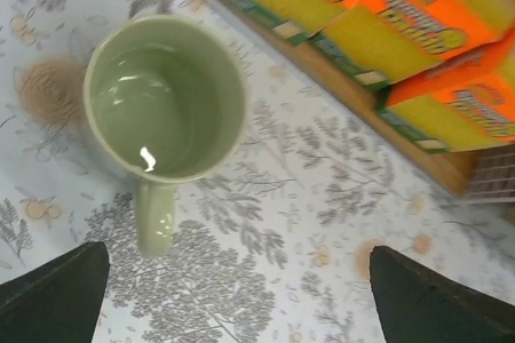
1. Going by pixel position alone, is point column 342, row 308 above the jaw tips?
no
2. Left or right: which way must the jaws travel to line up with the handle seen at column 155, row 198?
left
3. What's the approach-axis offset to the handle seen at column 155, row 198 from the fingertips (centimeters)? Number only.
7.3
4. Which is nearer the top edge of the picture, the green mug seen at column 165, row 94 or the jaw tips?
the green mug seen at column 165, row 94
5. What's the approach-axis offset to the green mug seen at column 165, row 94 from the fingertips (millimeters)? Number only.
178
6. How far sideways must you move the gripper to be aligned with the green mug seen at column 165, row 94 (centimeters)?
5.3 to the left
